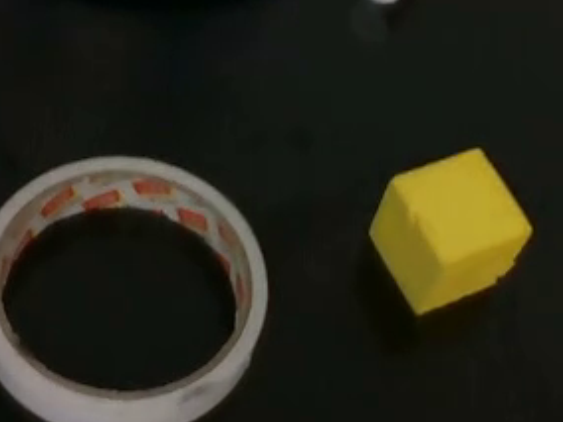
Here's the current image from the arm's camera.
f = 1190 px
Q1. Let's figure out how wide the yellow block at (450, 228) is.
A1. about 5.1 centimeters

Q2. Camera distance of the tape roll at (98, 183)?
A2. about 43.3 centimeters

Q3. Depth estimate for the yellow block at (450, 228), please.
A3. about 41.9 centimeters

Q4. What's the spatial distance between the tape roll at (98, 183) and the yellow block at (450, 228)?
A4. about 12.7 centimeters

